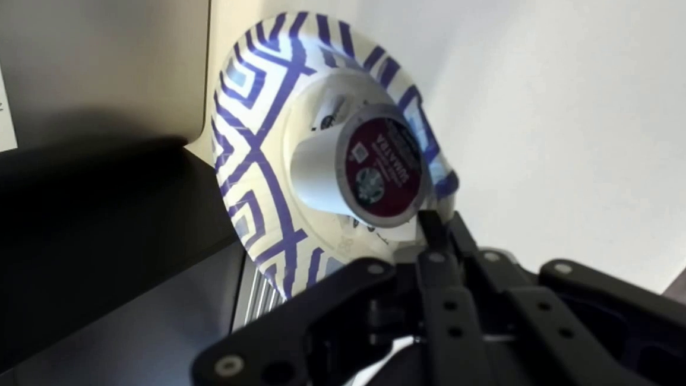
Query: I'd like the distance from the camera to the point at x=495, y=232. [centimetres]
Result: 27.6
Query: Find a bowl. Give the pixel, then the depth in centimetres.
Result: x=248, y=152, 23.5 centimetres
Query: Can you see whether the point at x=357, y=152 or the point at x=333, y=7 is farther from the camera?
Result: point at x=333, y=7
